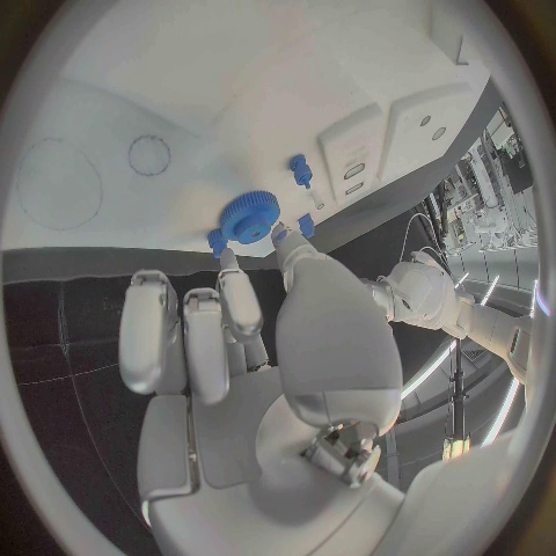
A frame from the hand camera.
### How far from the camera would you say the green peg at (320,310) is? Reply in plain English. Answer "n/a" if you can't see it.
n/a

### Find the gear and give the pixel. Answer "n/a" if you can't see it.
(247,216)

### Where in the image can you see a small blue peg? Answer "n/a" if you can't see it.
(301,170)

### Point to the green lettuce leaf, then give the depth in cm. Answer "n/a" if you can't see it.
n/a

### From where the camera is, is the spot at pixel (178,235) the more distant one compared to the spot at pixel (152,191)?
Yes

